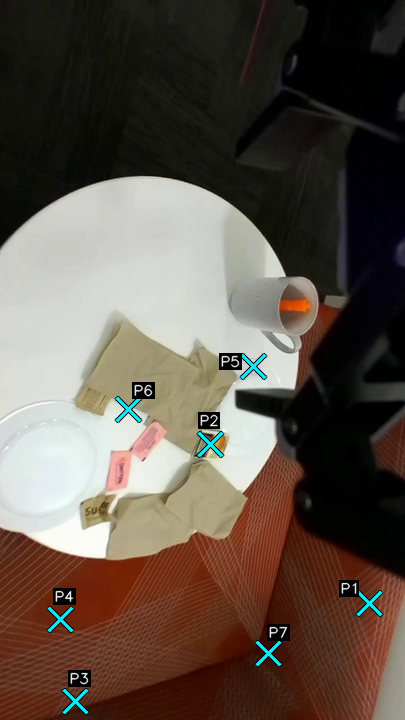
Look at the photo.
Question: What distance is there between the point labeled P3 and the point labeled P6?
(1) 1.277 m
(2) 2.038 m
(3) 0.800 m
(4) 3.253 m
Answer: (3)

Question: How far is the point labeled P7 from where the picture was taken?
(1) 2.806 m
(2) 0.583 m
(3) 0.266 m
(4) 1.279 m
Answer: (4)

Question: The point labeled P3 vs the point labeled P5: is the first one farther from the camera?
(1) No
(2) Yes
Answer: (2)

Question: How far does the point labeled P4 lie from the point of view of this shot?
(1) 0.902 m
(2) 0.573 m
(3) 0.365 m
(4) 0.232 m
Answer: (1)

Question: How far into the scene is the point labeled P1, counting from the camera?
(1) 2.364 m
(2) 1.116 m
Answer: (2)

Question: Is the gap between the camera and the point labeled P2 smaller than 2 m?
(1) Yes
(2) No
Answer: (1)

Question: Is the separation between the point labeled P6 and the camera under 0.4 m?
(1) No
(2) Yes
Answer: (1)

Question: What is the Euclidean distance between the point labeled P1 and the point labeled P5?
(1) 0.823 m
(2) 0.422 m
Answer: (1)

